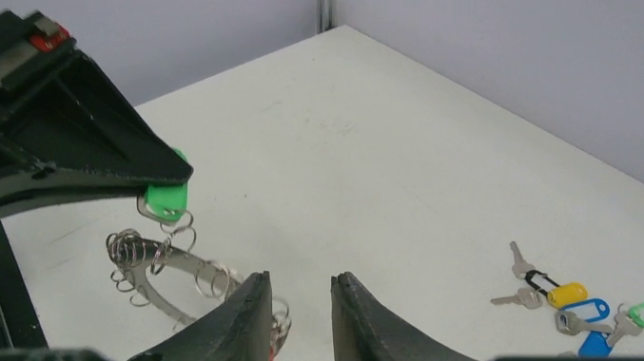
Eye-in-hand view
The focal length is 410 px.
After spinning the image a full circle, would the green tag at (x=165, y=199) lie right or left of centre?
=> left
Which side of the green tag at (x=165, y=199) needs a block so the key at (x=625, y=325) can't slide sideways into it, right or left, from the camera's view?
=> right
With a gradient filter shading the lower part of the frame, which of the key at (x=625, y=325) or the green tag at (x=165, y=199) receives heavier shading?
=> the key
Which edge of the photo, left or right, is the key at (x=625, y=325) nearer to?
=> right
If a photographer sorted just the green tag at (x=165, y=199) and the key at (x=625, y=325) into near and far layers, would the key at (x=625, y=325) go in the foreground or the background?
=> the background
